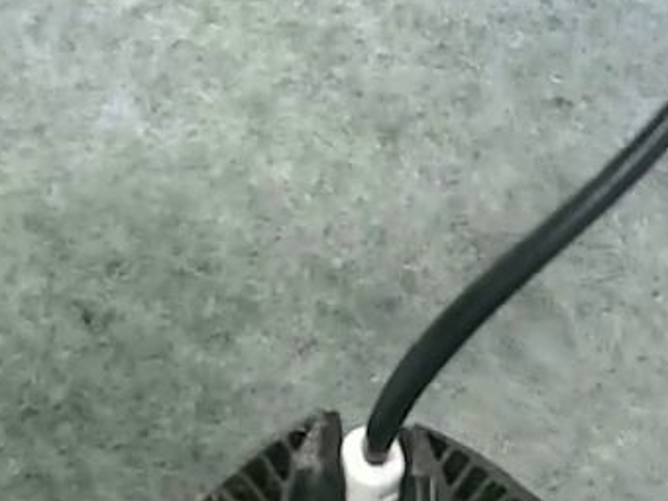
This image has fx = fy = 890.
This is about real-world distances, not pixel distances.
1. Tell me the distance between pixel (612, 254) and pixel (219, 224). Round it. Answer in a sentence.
They're about 10 cm apart.
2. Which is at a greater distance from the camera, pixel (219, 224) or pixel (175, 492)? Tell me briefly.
Pixel (219, 224), by depth.
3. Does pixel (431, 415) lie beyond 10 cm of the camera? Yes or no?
Yes
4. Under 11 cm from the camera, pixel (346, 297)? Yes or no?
No
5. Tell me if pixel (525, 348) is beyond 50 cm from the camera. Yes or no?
No
